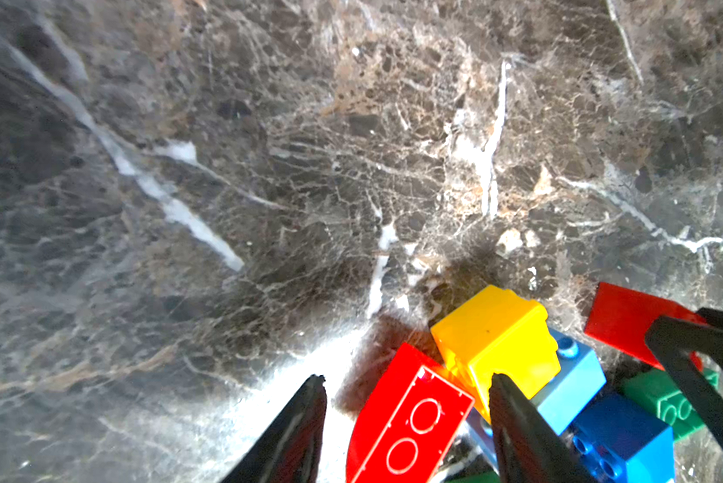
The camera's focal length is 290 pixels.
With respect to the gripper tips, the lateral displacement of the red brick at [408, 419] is 2 mm to the right.
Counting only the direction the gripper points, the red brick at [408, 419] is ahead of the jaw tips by 6 mm.
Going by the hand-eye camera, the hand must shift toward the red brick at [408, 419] down.
